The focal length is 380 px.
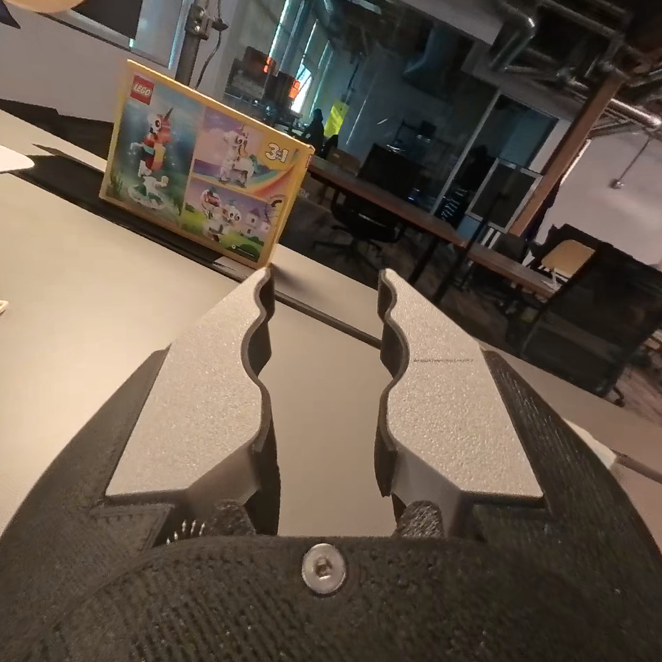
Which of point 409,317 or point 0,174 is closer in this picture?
point 409,317

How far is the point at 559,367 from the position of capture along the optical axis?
6.326 feet

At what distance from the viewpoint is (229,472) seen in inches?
2.72

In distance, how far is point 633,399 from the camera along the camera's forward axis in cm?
358.5

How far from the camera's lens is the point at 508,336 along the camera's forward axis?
2092mm

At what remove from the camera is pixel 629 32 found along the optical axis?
371.2cm

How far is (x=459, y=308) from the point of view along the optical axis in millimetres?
3647

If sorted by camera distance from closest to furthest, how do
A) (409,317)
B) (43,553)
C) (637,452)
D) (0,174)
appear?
(43,553)
(409,317)
(0,174)
(637,452)

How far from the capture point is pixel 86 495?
0.212 ft

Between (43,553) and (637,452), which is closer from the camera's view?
(43,553)

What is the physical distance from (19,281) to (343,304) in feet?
0.982

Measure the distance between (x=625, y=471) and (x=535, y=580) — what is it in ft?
1.467

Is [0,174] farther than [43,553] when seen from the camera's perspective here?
Yes

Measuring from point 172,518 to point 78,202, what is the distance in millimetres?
424

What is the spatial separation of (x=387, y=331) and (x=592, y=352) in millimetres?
2188

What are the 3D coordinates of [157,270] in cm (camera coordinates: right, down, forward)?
(-15.3, -5.4, 33.0)

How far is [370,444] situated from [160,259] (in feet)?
0.824

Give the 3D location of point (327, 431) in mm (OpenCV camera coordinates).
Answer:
(-2, 65, 253)

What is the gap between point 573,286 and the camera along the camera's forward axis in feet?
5.788

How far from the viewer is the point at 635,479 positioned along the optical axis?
0.388 meters

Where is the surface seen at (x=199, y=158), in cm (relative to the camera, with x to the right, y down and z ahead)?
(-13.3, -17.6, 37.3)

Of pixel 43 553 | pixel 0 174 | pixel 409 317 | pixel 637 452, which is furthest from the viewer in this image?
pixel 637 452

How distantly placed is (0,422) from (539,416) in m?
0.208
